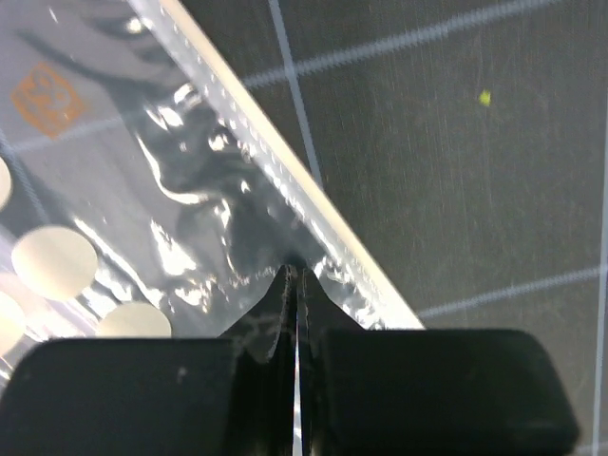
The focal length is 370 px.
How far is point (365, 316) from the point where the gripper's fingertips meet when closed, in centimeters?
3.6

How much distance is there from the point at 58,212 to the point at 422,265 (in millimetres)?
143

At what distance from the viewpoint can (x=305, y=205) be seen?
14.1 centimetres

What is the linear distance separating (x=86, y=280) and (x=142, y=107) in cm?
7.4

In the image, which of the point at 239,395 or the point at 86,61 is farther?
the point at 86,61

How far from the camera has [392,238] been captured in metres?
0.15

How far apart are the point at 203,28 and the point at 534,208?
137mm

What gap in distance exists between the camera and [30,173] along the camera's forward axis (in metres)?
0.13

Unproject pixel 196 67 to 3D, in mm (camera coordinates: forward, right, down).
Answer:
(123, -36, -54)

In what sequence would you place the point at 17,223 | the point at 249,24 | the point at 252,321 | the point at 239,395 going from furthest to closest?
the point at 17,223 → the point at 249,24 → the point at 252,321 → the point at 239,395

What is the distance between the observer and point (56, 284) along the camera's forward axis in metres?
0.15

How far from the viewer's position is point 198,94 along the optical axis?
12.6 centimetres

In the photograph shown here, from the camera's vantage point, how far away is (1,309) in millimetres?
154

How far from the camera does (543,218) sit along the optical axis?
146 mm

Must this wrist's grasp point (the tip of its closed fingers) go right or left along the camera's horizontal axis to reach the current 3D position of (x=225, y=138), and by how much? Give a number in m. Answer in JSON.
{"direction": "left", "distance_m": 0.025}

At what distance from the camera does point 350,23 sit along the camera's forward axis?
120mm

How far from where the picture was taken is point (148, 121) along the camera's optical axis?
0.423ft

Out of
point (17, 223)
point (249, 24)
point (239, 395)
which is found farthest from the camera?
point (17, 223)

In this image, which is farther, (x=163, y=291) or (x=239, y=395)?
(x=163, y=291)

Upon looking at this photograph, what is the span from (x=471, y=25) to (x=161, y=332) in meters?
0.17

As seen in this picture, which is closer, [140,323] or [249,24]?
[249,24]

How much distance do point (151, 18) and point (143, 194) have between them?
59mm

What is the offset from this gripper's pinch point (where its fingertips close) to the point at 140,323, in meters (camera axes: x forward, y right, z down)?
(0.009, -0.067, 0.022)

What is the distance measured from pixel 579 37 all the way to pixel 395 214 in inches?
3.29

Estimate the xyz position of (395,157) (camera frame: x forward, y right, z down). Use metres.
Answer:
(0.136, 0.033, -0.027)

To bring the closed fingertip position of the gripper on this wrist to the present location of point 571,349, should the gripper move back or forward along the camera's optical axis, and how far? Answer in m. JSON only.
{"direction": "forward", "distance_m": 0.020}

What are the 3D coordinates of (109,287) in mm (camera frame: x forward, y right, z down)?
(152, -80, 23)
